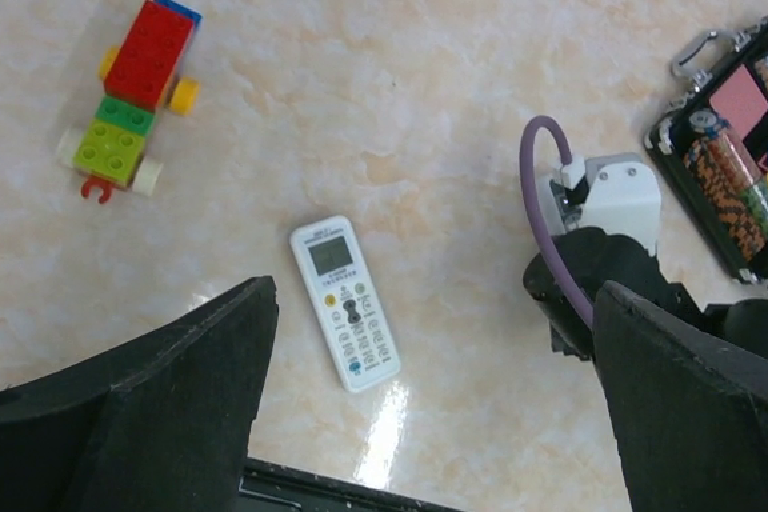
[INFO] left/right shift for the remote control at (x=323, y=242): left: 8.0 cm
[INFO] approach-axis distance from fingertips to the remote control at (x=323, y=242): 18.7 cm
